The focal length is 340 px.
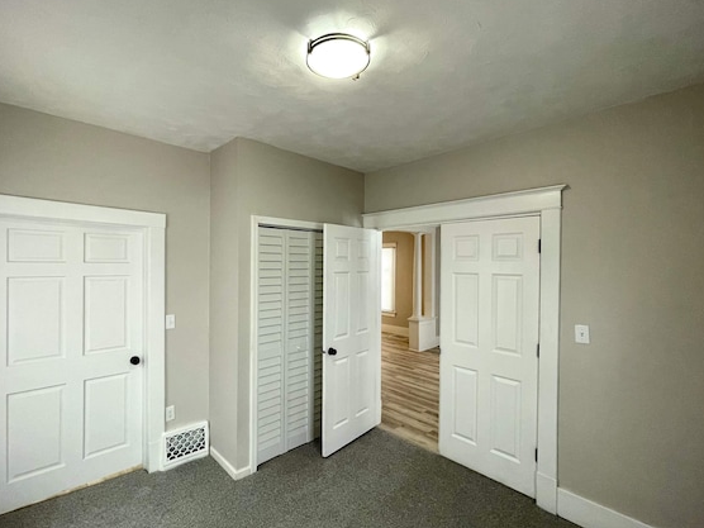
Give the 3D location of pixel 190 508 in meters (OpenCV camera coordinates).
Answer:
(-1.04, 1.56, 2.13)

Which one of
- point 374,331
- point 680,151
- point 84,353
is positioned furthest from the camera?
point 374,331

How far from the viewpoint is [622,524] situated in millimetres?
2008

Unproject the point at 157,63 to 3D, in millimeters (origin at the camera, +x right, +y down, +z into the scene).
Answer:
(-916, -937, 1575)

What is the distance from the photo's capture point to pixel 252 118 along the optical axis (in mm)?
2167

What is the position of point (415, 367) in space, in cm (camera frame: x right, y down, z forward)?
(98, 162, 536)

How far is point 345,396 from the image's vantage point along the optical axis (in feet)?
9.72

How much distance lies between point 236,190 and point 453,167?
5.60ft

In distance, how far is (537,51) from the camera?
1528 mm

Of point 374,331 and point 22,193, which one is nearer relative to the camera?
point 22,193

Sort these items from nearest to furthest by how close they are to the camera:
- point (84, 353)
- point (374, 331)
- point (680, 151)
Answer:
point (680, 151) → point (84, 353) → point (374, 331)

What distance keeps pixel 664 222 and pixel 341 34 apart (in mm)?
1938

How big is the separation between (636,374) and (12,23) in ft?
11.1

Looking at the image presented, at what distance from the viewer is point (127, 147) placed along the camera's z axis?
2402 millimetres

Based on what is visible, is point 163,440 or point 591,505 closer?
point 591,505

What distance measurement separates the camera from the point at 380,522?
208cm

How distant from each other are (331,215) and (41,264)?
2114mm

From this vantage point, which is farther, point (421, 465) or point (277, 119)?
point (421, 465)

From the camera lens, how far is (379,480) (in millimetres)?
2497

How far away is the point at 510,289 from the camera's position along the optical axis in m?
2.50

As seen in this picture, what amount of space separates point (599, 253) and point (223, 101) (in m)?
2.39

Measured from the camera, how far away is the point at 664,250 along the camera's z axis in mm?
1921

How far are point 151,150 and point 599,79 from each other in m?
2.84
